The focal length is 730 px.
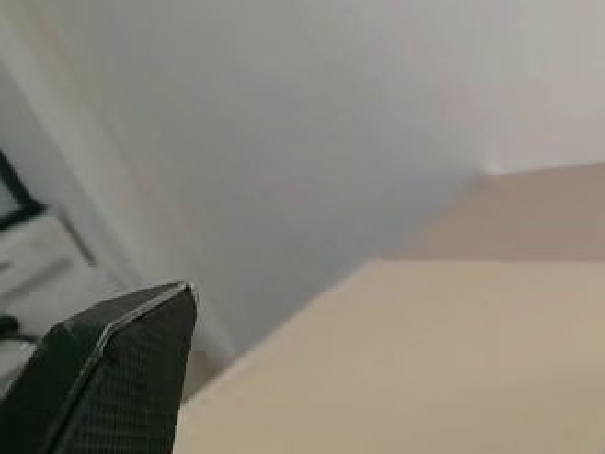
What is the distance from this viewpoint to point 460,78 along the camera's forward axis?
2.649 feet

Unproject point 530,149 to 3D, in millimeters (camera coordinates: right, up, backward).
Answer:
(254, 86, -792)

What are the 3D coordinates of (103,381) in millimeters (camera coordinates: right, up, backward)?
(-19, -15, -71)

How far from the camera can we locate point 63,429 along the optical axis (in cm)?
6.4

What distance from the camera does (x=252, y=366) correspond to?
2.428 feet

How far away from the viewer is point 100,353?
7.2cm

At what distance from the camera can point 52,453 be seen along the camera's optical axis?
0.062 meters

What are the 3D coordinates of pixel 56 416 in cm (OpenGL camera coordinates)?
(-2.1, -1.6, -6.4)

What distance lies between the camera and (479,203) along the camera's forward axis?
81.7cm

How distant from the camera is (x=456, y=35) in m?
0.785

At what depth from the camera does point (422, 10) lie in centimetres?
79.9

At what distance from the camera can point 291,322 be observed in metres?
0.788
